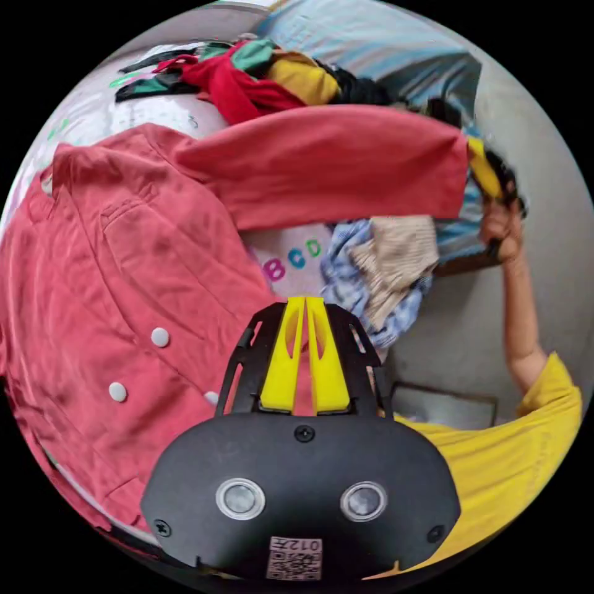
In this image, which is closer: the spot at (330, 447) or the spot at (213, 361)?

The spot at (330, 447).

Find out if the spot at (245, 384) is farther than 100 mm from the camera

Nope.

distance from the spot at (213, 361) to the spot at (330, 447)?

257 mm.

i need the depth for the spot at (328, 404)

62 mm.

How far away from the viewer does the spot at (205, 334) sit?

246 mm.

